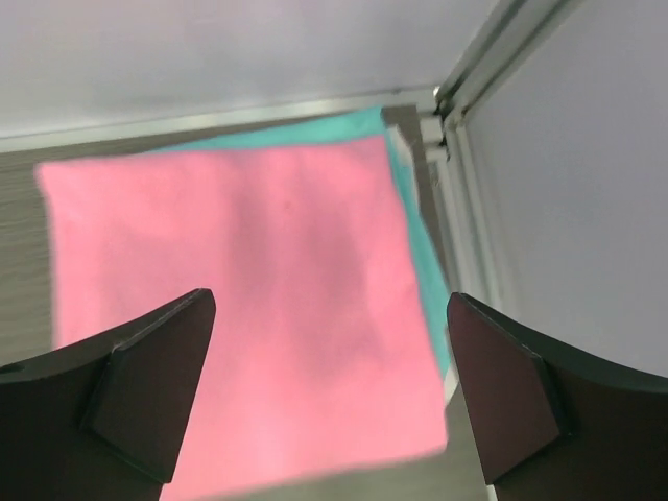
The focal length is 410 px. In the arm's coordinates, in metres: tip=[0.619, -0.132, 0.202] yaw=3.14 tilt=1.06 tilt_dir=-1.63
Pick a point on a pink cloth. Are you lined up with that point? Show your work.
Pink cloth: at (320, 383)
Spot straight below the gripper: (310, 310)
Offset right in the image ≈ 0.007 m
Offset up in the image ≈ -0.045 m
Image right, in the arm's axes = (cos(yaw), sin(yaw)) = (cos(3.14), sin(3.14)) = (-1.000, 0.002)
Image up, in the arm's axes = (-sin(yaw), cos(yaw)) = (-0.002, -1.000)
Move = offset right × image right + offset up × image up = 0.007 × (-1.000, 0.002) + (-0.045) × (-0.002, -1.000) = (-0.007, 0.045) m
Target = tip + move = (0.619, -0.132) + (-0.007, 0.045) = (0.612, -0.087) m
Length of the move = √((-0.007)² + 0.045²) = 0.046 m
Lined up (within 0.02 m)? 0.046 ≥ 0.02, so no
